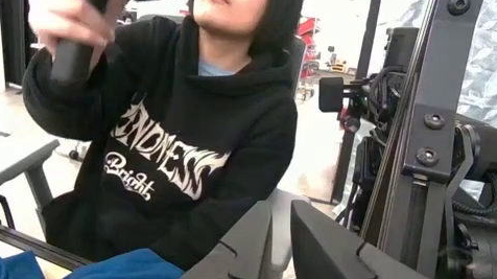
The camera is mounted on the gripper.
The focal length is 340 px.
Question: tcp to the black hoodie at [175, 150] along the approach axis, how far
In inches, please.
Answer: Approx. 13.4 inches.

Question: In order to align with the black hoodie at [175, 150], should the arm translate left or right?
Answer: left

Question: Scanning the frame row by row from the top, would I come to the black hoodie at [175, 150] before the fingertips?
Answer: Yes.

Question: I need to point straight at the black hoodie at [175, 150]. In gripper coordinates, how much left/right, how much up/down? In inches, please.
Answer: Left by 4.5 inches, down by 3.9 inches.

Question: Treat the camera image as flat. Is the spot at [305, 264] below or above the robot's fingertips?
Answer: Below.

